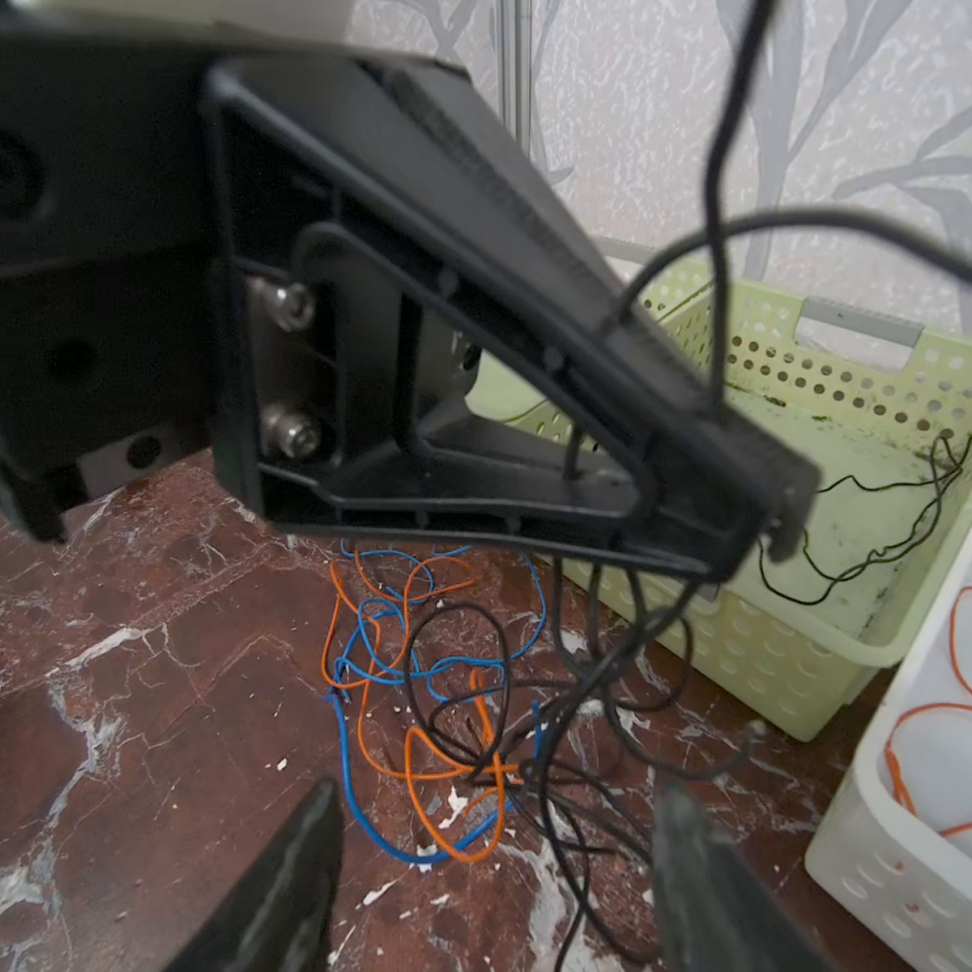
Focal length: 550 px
Operator: Give the straight-line distance between the green basket at 828,360 and the tool tip. Answer in mm.
Robot: 449 millimeters
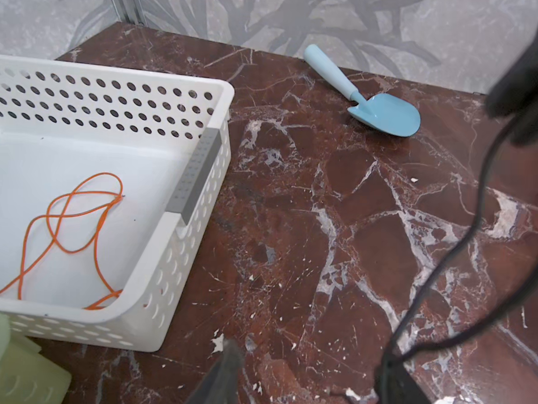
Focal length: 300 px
Operator: Give the straight-line distance between the light blue toy shovel at 382,117 and the tool tip. Answer in mm.
Robot: 338 millimeters
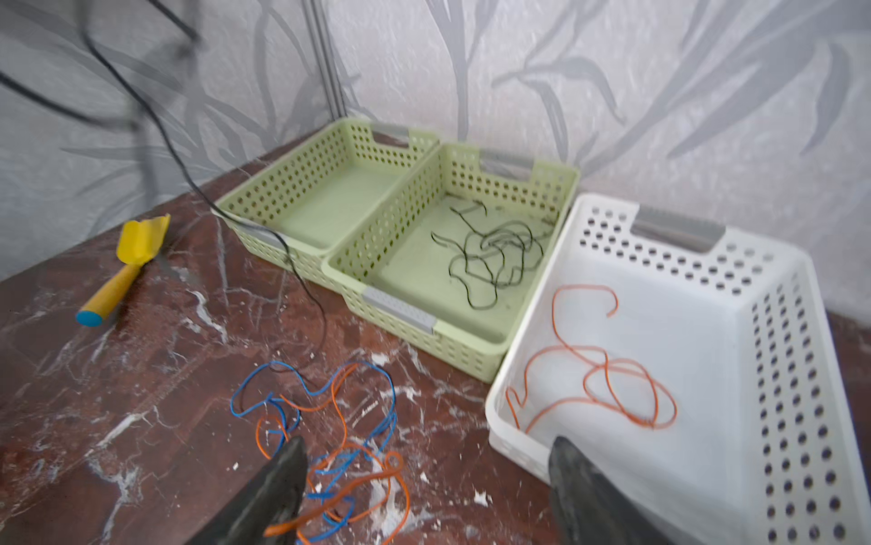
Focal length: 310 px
Operator: Give the straight-line distance between the white basket at 777,377 and the tool tip. Answer in mm.
Robot: 354 millimeters
